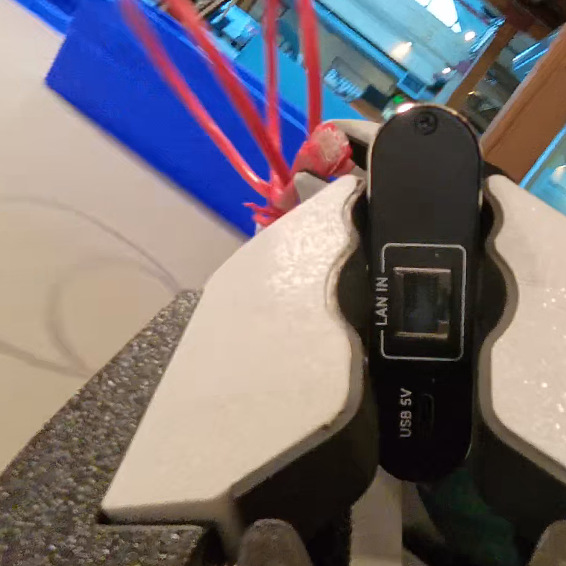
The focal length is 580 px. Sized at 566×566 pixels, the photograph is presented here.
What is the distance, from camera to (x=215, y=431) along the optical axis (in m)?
0.076

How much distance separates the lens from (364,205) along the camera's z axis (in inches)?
4.66

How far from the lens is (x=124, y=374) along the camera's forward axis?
0.285 feet

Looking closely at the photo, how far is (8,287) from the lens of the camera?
0.266 metres

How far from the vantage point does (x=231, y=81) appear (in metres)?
0.218

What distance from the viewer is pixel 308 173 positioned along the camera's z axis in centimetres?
20.6
